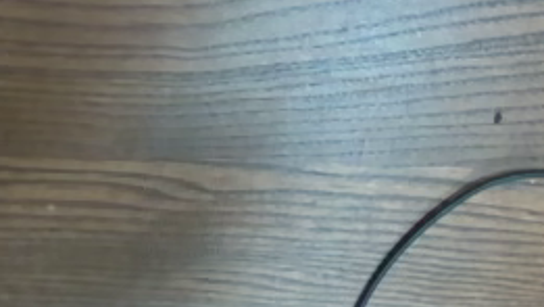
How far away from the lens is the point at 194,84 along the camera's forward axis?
31.7cm

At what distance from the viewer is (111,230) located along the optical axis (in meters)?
0.319

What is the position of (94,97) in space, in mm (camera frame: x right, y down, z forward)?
(-80, -25, 313)

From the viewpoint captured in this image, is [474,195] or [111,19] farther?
[474,195]

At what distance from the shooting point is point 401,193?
0.331 metres

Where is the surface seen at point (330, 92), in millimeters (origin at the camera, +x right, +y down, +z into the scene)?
(27, -27, 323)

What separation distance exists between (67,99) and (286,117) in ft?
0.328

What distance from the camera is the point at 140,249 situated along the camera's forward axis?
0.322 metres

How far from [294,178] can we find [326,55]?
0.059m

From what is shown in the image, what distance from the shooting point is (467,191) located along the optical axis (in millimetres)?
334

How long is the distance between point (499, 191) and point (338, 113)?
0.090 m

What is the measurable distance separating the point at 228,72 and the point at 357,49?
0.061 meters

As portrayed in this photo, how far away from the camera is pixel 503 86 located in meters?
0.330

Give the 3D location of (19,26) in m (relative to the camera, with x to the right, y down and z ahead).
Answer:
(-0.111, -0.055, 0.307)

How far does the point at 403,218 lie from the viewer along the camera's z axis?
332 mm

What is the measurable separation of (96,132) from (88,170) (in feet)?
0.058

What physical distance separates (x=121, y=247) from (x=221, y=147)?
0.067m

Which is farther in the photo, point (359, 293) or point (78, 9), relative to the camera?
point (359, 293)

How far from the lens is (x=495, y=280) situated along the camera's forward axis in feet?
1.115

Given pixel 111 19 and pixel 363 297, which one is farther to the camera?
pixel 363 297

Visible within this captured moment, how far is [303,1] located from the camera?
0.318 m
